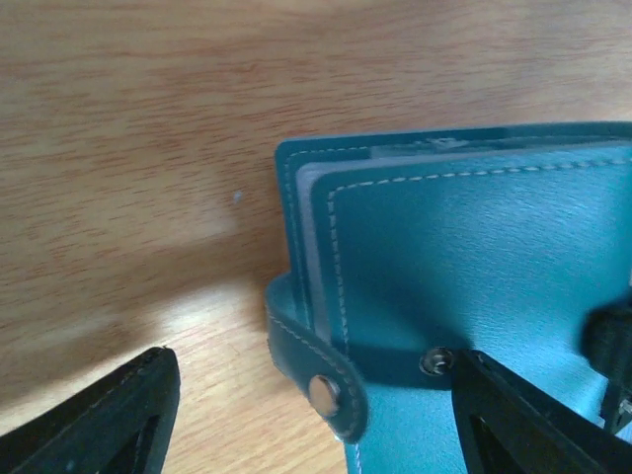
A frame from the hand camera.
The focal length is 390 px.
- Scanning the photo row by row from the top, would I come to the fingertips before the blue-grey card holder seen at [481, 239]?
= no
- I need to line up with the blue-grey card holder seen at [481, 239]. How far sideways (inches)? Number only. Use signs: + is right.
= 1.4
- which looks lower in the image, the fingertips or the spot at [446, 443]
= the spot at [446, 443]
